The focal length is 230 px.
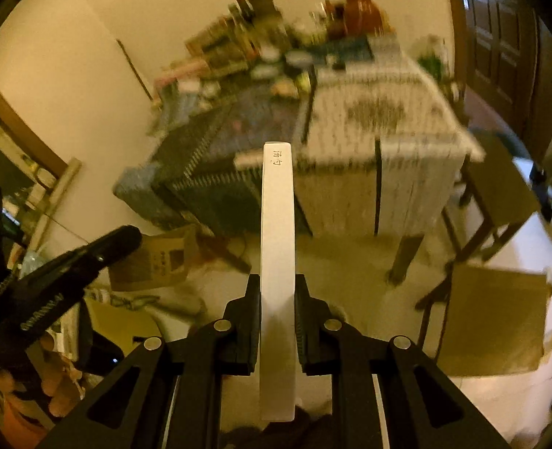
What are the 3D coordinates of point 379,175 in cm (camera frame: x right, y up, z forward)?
(14.1, 6.6, 27.9)

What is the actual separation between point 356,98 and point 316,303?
35.6 centimetres

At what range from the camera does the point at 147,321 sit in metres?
0.589

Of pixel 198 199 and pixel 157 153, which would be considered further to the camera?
pixel 157 153

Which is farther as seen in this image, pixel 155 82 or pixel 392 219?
pixel 155 82

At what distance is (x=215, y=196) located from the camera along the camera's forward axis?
40.8 centimetres

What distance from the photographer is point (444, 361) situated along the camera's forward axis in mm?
282

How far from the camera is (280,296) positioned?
0.103 m

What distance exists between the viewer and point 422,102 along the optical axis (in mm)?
261

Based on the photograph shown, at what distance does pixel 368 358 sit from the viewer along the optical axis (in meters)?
0.061

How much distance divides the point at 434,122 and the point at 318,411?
95.0 cm

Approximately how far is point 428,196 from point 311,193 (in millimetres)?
188

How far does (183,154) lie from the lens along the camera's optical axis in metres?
0.424

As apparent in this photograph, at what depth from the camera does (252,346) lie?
7.1 centimetres

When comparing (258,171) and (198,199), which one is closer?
(258,171)

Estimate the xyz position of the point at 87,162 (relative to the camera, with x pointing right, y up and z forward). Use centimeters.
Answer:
(-82.1, 27.3, 69.4)

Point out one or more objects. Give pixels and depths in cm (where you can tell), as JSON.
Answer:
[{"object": "brown chair", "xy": [499, 189]}, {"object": "long white slab", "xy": [277, 259], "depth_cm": 11.2}]

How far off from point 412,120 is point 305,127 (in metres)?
0.165
